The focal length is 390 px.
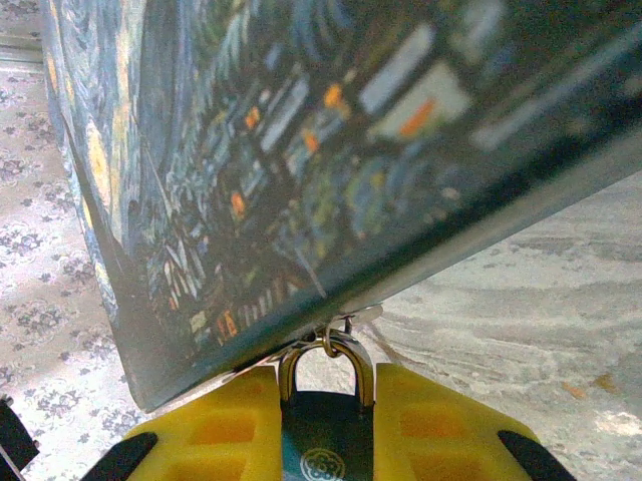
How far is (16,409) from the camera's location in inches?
19.02

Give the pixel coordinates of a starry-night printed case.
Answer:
(301, 150)

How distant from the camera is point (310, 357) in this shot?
0.182 m

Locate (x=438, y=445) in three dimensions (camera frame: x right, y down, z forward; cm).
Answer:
(1.8, 3.2, 6.0)

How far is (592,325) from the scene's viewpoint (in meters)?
0.086

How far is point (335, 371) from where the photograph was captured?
16.8 cm

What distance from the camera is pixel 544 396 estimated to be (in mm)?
97

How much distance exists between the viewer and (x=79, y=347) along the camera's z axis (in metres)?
0.534

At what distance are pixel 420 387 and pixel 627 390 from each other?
45 millimetres

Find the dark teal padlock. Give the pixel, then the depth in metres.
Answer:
[326,441], 0.084 metres

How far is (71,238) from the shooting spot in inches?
22.08

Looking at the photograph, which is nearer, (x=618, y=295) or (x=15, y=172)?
(x=618, y=295)

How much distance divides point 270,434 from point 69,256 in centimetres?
59.9

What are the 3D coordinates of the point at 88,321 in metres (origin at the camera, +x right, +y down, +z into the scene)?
(-0.330, 0.114, 0.547)

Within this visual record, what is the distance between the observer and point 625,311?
80 millimetres

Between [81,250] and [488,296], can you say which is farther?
[81,250]

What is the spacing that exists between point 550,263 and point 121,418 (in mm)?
608

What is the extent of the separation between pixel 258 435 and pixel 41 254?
60.4 cm

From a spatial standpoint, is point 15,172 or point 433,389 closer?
point 433,389
